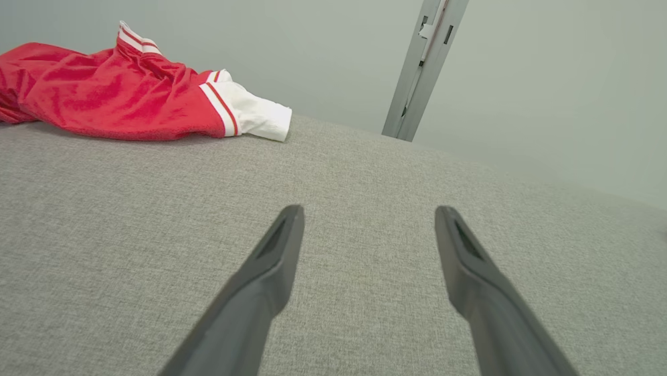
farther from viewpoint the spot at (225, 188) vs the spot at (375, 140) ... spot at (375, 140)
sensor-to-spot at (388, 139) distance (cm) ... 44.3
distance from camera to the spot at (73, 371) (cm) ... 15.3
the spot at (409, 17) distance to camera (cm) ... 62.0
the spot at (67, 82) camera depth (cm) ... 30.8
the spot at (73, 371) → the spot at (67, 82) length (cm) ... 26.7
